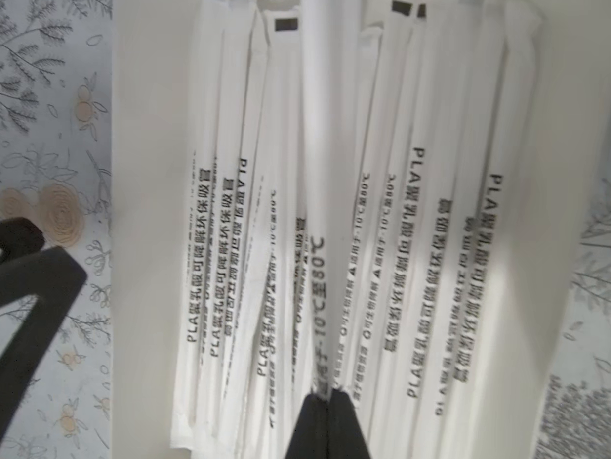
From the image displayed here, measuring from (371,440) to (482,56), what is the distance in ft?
0.574

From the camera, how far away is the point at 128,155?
0.157m

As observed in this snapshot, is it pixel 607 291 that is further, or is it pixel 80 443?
pixel 80 443

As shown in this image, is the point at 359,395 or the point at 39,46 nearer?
the point at 359,395

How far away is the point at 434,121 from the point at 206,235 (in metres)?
0.125

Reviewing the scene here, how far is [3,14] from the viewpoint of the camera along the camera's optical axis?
21.5 centimetres

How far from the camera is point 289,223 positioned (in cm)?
16.5

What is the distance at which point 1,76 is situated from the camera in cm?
22.3

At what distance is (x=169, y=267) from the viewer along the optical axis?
0.186 metres

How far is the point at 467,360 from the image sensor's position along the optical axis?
5.98 inches

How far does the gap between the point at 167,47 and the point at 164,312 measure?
12.7cm

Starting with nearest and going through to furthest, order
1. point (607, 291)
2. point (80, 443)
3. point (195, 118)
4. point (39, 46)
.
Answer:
point (607, 291) → point (195, 118) → point (39, 46) → point (80, 443)

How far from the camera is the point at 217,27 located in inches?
6.43

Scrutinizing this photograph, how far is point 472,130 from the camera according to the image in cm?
13.7

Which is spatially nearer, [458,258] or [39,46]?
[458,258]

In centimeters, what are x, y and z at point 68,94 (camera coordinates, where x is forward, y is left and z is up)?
(20.9, 14.3, 7.6)

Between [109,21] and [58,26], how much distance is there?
0.124ft

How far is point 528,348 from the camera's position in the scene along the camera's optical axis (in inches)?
4.91

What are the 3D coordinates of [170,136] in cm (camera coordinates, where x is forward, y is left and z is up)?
(17.2, 6.8, 4.4)

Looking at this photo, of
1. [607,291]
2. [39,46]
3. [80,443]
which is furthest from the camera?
[80,443]

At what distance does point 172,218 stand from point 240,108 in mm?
66

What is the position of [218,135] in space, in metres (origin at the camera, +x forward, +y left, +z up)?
(0.171, 0.044, 0.044)

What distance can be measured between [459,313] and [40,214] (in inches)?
10.30
